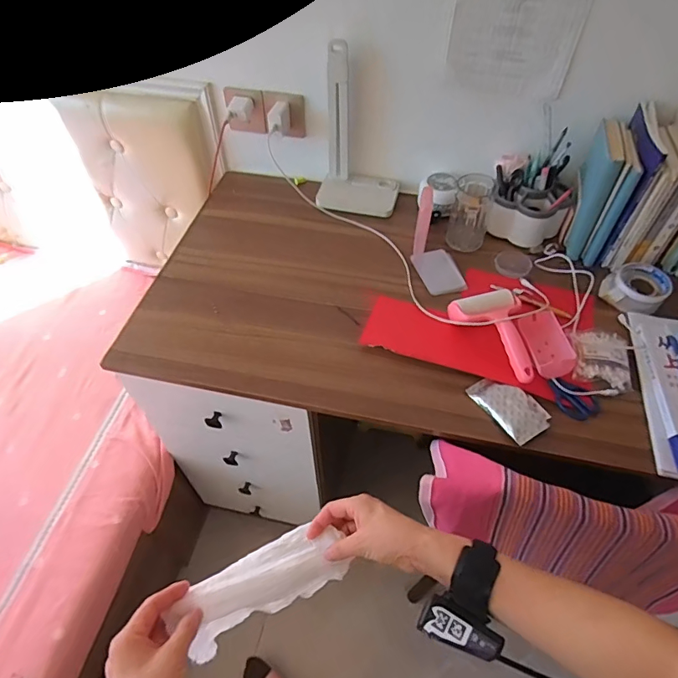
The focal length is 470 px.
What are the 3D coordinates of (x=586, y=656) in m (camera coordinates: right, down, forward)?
(0.197, 0.253, 0.372)

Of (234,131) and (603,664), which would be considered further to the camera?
(234,131)

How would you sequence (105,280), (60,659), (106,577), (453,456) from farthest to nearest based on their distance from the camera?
1. (105,280)
2. (106,577)
3. (60,659)
4. (453,456)

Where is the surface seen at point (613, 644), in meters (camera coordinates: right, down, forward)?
(0.207, 0.231, 0.353)

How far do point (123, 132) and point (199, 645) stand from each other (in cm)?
106.4

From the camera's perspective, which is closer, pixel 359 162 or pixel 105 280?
pixel 359 162

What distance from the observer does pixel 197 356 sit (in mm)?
765

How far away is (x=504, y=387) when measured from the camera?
0.727m

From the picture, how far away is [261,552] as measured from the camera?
1.662 feet

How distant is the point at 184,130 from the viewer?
1054 millimetres

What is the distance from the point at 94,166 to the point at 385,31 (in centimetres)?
79.0

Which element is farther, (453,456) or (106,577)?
(106,577)

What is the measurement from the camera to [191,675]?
3.725ft

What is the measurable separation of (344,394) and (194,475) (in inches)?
24.63

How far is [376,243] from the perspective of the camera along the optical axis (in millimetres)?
973

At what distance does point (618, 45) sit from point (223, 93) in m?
0.742

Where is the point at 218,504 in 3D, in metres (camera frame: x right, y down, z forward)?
(-0.343, 0.471, 1.332)

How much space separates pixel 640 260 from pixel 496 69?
44.3 centimetres

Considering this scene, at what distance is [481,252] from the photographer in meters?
0.931

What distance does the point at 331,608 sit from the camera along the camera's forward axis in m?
1.227

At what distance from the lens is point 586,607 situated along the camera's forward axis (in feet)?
1.206

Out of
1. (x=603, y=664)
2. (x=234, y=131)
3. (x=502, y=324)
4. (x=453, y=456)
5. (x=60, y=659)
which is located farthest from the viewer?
(x=234, y=131)

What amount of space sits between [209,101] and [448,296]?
66.5 cm
